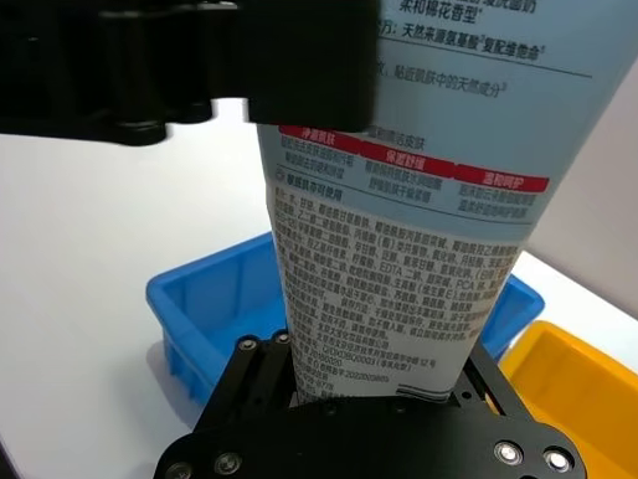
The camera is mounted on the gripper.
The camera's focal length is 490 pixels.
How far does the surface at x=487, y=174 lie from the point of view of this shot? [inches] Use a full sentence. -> The camera is separated from the surface at x=487, y=174 by 3.2 inches.
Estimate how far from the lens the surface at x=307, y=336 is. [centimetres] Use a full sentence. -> From the viewpoint of this photo, the surface at x=307, y=336 is 11.7 centimetres away.
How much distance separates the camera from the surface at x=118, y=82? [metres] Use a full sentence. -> The camera sees the surface at x=118, y=82 at a depth of 0.073 metres.
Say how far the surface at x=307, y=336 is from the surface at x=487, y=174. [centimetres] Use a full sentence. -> The segment joining the surface at x=307, y=336 and the surface at x=487, y=174 has a length of 5.8 centimetres.
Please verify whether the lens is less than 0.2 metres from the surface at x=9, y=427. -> No.
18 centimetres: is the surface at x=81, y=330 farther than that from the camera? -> Yes.
